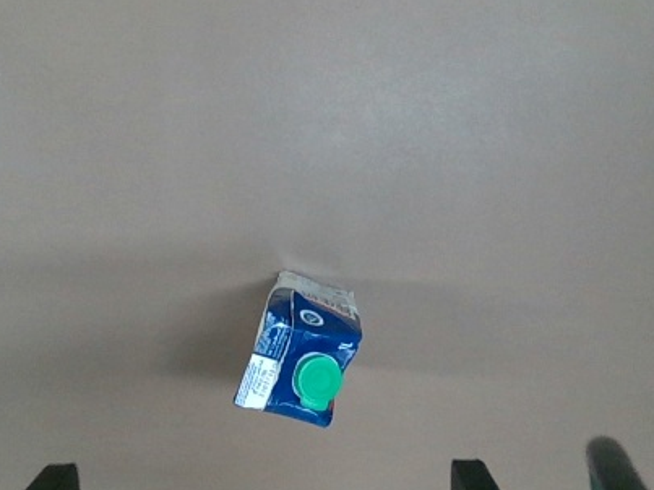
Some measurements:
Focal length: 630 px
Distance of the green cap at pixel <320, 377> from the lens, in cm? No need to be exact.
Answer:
Its depth is about 42 centimeters.
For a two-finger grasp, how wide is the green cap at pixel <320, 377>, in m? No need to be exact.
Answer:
Approximately 0.03 meters.
